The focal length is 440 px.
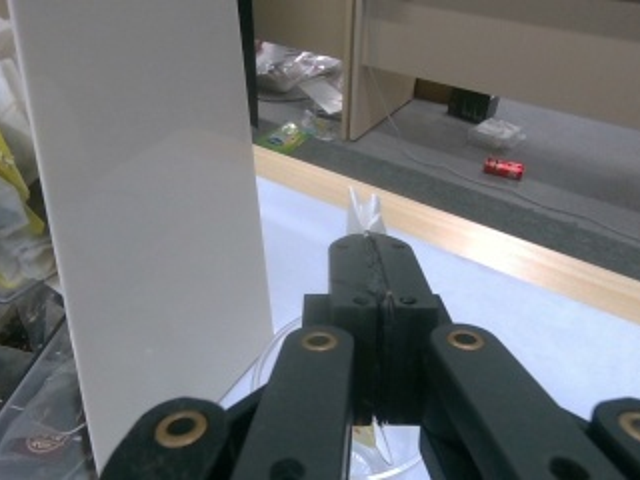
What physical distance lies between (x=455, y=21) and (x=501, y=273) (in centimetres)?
124.3

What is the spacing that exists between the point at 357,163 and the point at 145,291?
1.554 metres

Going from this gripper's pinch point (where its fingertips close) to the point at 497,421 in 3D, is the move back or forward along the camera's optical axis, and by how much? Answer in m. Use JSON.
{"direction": "back", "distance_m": 0.059}

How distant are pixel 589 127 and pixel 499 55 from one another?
0.911 metres

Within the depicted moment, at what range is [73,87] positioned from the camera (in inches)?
4.59

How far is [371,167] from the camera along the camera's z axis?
1650 mm

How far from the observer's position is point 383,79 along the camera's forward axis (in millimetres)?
1773

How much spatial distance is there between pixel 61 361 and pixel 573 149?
6.624 feet

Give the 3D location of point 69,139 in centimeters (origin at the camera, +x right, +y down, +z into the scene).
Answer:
(-6.9, -2.8, 12.1)

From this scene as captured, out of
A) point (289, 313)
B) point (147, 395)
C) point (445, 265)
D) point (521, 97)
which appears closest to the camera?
point (147, 395)

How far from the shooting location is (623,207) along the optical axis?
1.481 meters

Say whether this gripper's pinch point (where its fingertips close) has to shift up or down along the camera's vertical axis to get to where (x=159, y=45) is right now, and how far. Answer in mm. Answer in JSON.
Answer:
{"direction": "up", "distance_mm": 67}

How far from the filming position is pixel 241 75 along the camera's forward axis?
16.8 cm

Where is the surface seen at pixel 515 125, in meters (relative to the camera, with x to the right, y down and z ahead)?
(0.869, -0.512, 1.919)

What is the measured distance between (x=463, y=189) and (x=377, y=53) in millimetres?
570

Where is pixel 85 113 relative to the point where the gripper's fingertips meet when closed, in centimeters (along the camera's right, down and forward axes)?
(-7.6, -4.2, 1.0)

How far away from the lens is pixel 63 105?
0.380ft

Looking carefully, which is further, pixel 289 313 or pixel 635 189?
pixel 635 189

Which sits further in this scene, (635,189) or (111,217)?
(635,189)

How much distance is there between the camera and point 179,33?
13.8cm

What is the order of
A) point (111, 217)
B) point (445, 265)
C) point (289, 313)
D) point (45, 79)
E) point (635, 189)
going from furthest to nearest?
1. point (635, 189)
2. point (445, 265)
3. point (289, 313)
4. point (111, 217)
5. point (45, 79)

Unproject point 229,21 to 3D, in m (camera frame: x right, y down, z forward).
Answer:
(-0.032, -0.077, 0.153)

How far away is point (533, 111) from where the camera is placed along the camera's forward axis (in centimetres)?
203.1

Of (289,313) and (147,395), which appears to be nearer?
(147,395)

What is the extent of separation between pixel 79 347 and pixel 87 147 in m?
0.069

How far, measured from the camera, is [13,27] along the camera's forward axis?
0.101 meters

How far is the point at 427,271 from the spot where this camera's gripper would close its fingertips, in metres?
0.228
